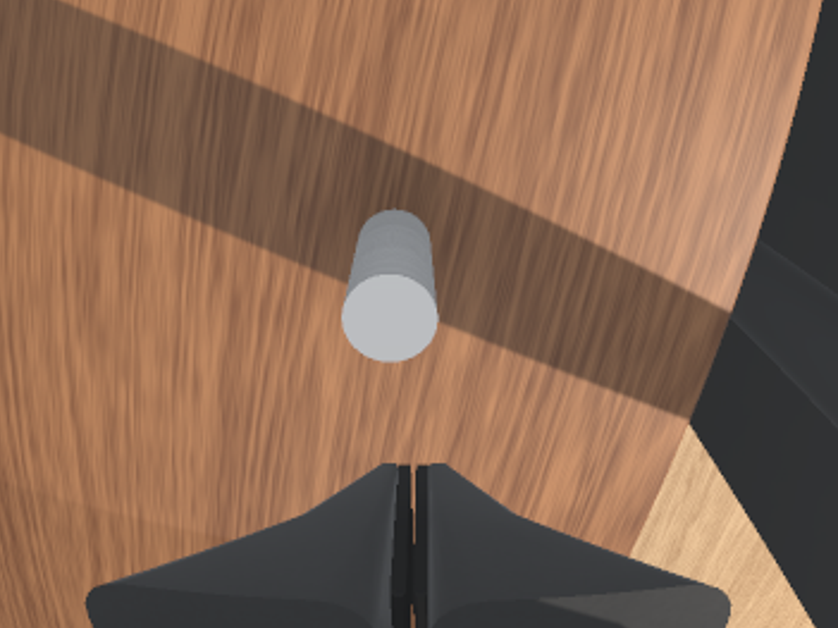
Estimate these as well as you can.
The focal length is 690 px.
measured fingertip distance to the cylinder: 105 mm
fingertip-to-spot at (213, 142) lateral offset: left 82 mm
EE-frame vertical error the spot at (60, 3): up 96 mm
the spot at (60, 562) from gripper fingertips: 337 mm
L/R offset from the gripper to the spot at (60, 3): left 146 mm
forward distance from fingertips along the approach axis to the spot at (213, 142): 175 mm
